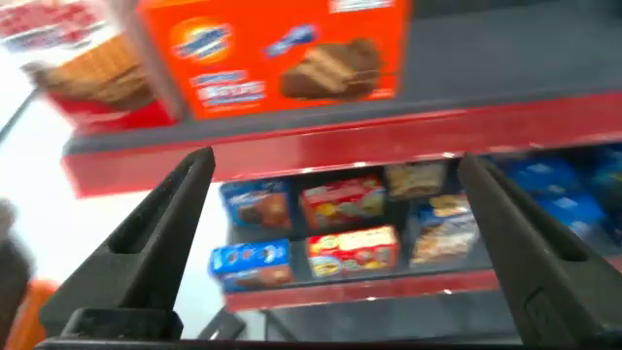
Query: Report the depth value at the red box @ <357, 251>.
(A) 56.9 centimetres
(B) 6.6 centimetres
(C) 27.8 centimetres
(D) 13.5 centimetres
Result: (A) 56.9 centimetres
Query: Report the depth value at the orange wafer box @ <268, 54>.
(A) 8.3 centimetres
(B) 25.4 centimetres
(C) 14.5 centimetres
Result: (B) 25.4 centimetres
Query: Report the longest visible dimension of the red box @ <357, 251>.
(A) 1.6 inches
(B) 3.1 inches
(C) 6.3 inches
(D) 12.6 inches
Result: (C) 6.3 inches
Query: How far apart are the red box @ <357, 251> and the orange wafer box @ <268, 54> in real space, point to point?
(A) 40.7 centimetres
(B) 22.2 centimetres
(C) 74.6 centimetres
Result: (A) 40.7 centimetres
